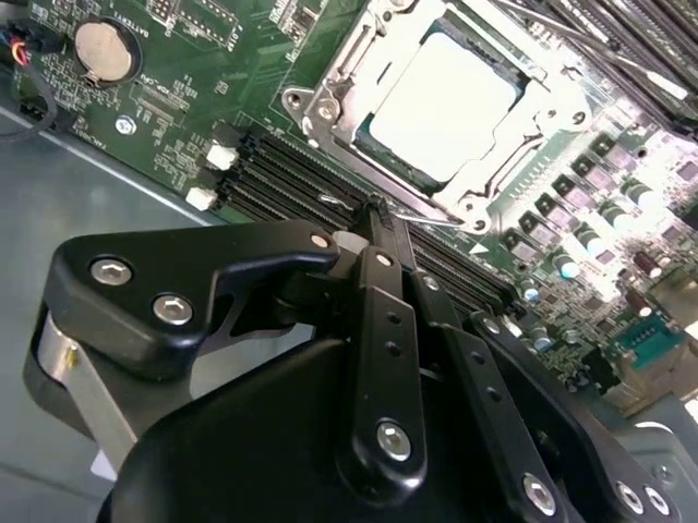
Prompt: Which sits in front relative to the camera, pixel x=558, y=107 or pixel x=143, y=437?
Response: Between pixel x=143, y=437 and pixel x=558, y=107, the nearer to the camera turns out to be pixel x=143, y=437.

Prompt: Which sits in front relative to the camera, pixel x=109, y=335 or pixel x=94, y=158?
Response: Between pixel x=94, y=158 and pixel x=109, y=335, the nearer to the camera turns out to be pixel x=109, y=335.

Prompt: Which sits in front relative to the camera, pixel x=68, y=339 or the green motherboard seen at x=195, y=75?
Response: Between the green motherboard seen at x=195, y=75 and pixel x=68, y=339, the nearer to the camera turns out to be pixel x=68, y=339.

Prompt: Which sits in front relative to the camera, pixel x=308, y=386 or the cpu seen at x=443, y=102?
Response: Between the cpu seen at x=443, y=102 and pixel x=308, y=386, the nearer to the camera turns out to be pixel x=308, y=386.

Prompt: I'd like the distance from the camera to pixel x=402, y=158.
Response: Pixel x=402, y=158 lies at roughly 171 mm from the camera.

